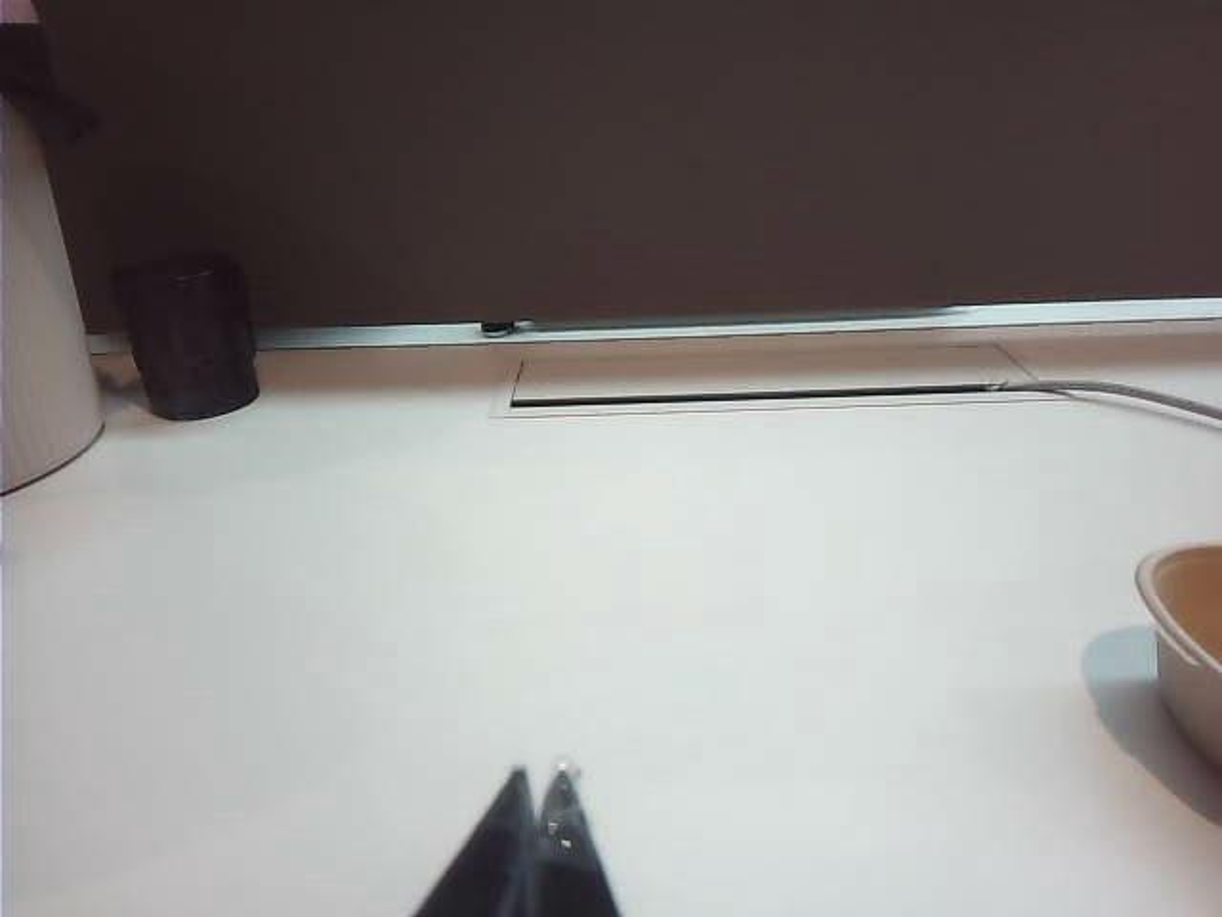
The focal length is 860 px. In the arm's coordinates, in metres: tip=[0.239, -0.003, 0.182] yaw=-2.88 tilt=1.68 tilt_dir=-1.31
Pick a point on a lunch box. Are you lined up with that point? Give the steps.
Lunch box: at (1184, 642)
Spot straight below the gripper: below the picture
Gap right in the picture ~ 0.187 m
Gap up in the picture ~ 0.167 m
Picture right, in the arm's axes = (cos(yaw), sin(yaw)) = (cos(-2.88), sin(-2.88)) = (-0.966, -0.259)
Picture up, in the arm's axes = (-sin(yaw), cos(yaw)) = (0.259, -0.966)
Move = gap right * picture right + gap up * picture up = 0.187 * (-0.966, -0.259) + 0.167 * (0.259, -0.966) = (-0.137, -0.210) m
Target = tip + move = (0.239, -0.003) + (-0.137, -0.210) = (0.102, -0.213) m
Length of the move = sqrt((-0.137)**2 + (-0.210)**2) = 0.251 m
Lined up (within 0.02 m)? 0.251 >= 0.02, so no
